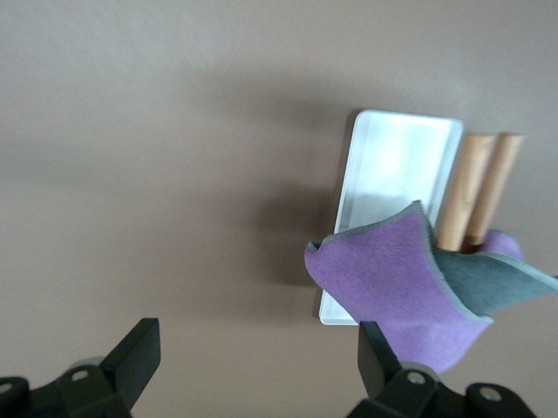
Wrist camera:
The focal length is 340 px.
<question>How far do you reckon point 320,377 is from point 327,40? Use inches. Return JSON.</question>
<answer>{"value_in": 15.2}</answer>
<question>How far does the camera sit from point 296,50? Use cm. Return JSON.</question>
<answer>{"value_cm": 28.4}</answer>
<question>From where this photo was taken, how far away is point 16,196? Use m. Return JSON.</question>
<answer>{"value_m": 0.299}</answer>
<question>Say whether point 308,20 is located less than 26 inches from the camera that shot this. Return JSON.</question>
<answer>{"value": true}</answer>
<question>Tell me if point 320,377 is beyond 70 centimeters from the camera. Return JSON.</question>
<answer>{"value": false}</answer>
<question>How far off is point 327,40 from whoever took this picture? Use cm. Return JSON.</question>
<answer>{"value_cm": 28.4}</answer>
